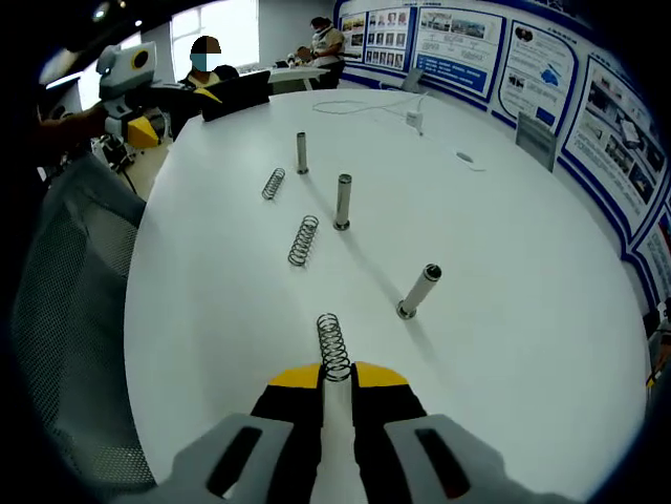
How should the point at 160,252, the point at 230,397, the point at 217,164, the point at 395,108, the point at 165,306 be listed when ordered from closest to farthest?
the point at 230,397, the point at 165,306, the point at 160,252, the point at 217,164, the point at 395,108

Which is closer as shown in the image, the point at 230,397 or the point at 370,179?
the point at 230,397

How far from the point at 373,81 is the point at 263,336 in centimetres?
394.6

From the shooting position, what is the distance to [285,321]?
16.1cm

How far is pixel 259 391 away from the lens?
0.127m

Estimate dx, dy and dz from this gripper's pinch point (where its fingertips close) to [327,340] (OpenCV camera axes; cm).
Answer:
(-1.3, -0.3, 2.8)

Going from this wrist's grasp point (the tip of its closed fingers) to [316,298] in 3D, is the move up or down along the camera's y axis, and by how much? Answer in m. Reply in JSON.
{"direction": "up", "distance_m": 0.031}

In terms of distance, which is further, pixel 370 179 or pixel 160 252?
pixel 370 179

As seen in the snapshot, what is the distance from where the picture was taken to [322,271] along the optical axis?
19.1 centimetres

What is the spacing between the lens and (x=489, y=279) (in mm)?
194

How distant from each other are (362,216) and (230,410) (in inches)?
8.66

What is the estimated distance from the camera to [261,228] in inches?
8.62

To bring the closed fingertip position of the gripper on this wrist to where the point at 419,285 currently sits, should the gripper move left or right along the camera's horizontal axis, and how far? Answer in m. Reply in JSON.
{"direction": "right", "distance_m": 0.048}

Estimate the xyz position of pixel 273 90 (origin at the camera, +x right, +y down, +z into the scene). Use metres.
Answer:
(-0.933, -2.371, 2.323)

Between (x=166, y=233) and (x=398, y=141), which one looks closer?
(x=166, y=233)

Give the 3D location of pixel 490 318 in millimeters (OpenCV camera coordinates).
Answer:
(142, 55, 168)

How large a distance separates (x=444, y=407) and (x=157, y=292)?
0.274 metres

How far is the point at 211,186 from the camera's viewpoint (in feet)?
0.877

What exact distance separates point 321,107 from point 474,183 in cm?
46.3

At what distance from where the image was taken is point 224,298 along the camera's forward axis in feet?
0.552

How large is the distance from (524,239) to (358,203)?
254 millimetres

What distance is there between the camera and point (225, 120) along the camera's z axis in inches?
18.86

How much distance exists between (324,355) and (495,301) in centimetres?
17.2

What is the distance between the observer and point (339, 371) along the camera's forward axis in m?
0.140

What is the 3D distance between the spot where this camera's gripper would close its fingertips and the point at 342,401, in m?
0.035

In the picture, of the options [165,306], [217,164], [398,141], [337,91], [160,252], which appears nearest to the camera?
[165,306]

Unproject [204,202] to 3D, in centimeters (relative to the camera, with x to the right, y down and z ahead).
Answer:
(-17.7, -7.6, 24.5)
